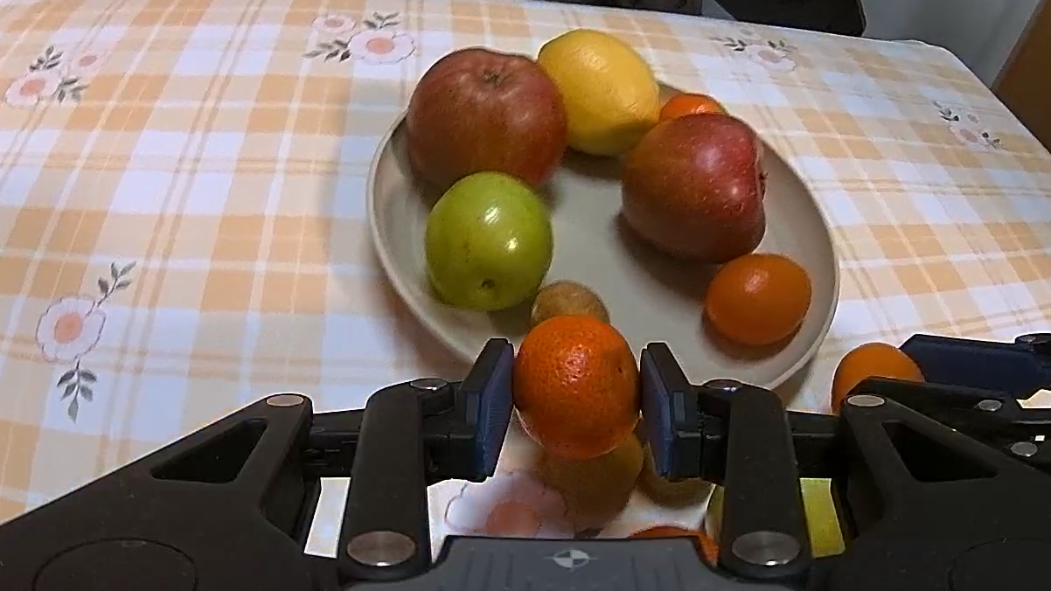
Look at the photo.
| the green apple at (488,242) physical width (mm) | 43 |
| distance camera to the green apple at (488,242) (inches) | 8 |
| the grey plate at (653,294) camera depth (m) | 0.26 |
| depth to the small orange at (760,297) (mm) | 232 |
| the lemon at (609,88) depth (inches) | 11 |
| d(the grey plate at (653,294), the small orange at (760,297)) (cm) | 5 |
